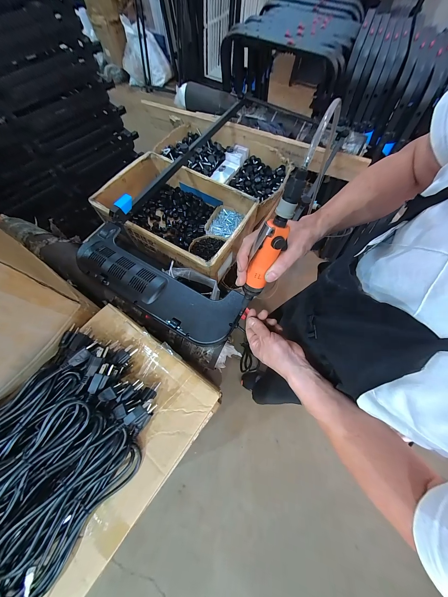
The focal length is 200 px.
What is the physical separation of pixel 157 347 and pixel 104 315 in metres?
0.151

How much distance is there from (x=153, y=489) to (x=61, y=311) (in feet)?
1.248

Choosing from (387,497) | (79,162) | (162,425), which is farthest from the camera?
(79,162)

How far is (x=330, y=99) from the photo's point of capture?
33.22 inches

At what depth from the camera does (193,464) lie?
3.669ft

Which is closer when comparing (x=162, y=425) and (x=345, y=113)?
(x=162, y=425)

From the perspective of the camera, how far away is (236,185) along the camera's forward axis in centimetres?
91.2

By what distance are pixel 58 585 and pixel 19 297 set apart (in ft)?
1.470

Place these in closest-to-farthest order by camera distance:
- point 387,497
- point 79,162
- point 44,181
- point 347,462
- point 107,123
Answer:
point 387,497 < point 347,462 < point 44,181 < point 79,162 < point 107,123

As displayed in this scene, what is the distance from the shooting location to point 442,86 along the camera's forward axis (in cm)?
68.2

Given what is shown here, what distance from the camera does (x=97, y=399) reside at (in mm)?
371

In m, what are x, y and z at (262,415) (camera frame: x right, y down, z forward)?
(0.229, 0.703, 1.193)

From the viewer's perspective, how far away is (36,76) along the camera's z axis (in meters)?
0.953

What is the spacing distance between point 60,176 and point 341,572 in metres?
2.517

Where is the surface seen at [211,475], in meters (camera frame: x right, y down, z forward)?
(-0.073, 0.995, 1.117)

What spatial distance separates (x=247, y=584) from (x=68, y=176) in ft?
7.637

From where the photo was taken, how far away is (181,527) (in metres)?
1.000

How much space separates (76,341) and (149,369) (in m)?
0.170

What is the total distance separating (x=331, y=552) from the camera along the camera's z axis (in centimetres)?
98.3

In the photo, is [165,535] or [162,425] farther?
[165,535]

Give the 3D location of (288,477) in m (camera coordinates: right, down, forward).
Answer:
(0.362, 1.011, 1.125)

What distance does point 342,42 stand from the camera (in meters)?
0.767

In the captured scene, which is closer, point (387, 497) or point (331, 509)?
point (387, 497)
